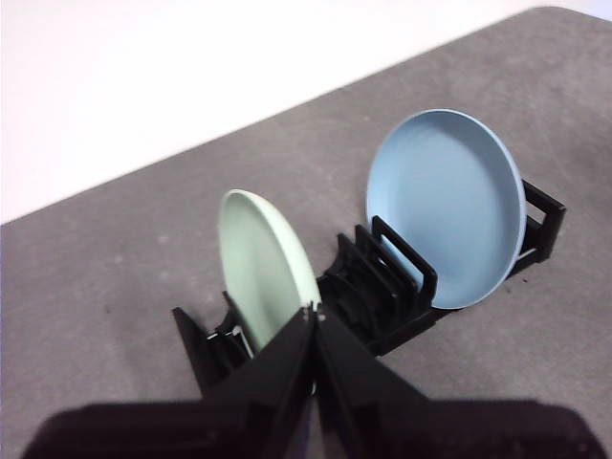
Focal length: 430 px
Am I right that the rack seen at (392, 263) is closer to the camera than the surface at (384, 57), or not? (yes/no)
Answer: yes
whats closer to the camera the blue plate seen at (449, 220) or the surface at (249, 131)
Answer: The blue plate seen at (449, 220), it seems.
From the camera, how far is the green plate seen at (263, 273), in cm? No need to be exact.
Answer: Roughly 44cm.
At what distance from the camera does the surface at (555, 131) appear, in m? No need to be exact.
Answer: It's roughly 0.66m from the lens.
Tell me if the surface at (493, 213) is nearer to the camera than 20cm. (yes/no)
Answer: no
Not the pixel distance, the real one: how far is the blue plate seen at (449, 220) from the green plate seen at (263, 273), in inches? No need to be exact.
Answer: About 8in.
